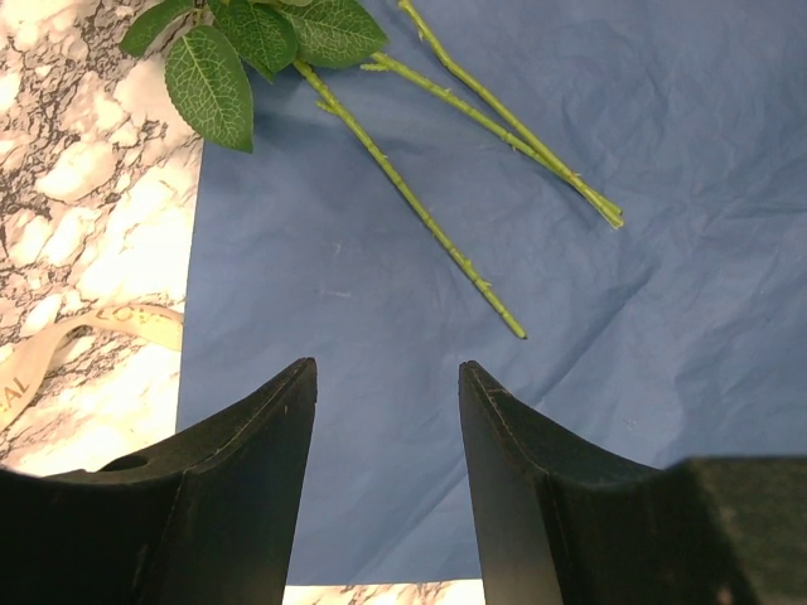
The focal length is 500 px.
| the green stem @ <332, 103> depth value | 270 mm |
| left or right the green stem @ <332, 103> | left |
